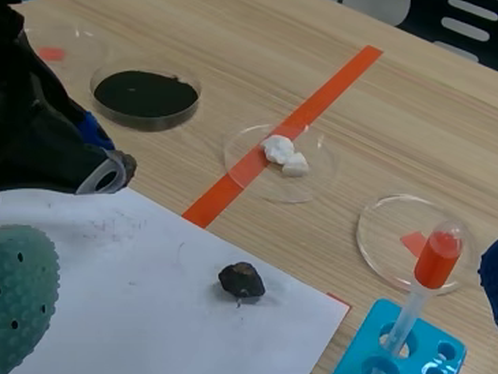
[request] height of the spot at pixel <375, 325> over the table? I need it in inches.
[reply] 2.9
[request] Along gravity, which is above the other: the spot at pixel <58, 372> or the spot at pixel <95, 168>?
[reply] spot at pixel <95, 168>
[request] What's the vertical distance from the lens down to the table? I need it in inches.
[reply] 11.3
